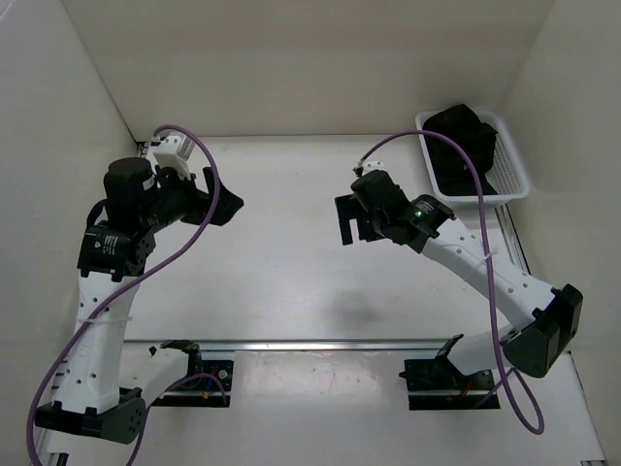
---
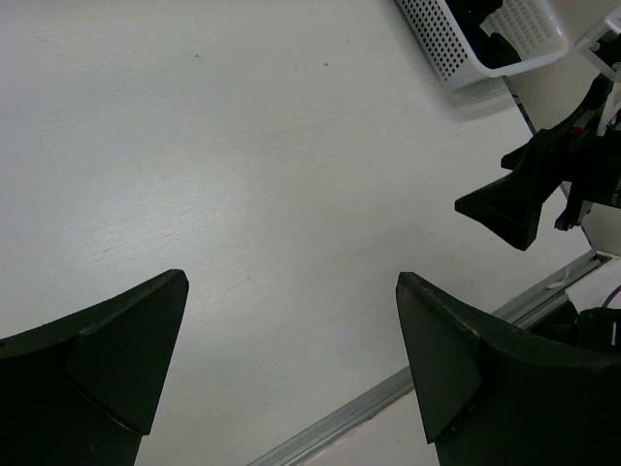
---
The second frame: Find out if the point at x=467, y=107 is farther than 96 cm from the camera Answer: no
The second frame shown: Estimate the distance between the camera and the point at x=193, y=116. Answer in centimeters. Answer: about 51.8 cm
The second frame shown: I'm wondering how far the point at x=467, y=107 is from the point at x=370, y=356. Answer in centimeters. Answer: about 49.7 cm
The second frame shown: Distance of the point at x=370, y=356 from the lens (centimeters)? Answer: about 51.9 cm
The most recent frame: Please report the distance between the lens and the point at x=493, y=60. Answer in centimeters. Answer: about 69.9 cm
